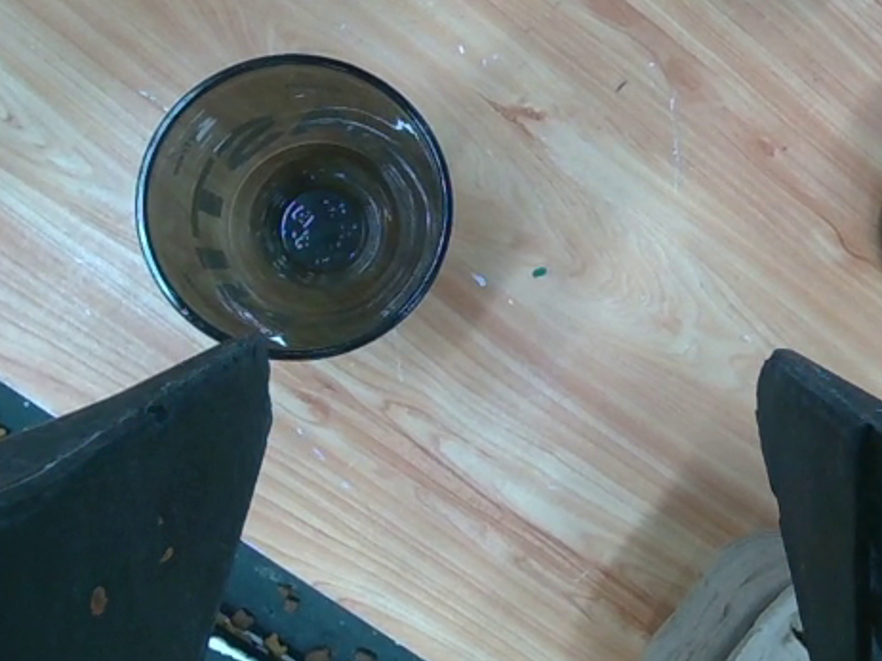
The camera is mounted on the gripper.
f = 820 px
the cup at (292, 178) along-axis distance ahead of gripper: 142 millimetres
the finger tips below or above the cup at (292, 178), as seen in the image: below
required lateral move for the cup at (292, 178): left
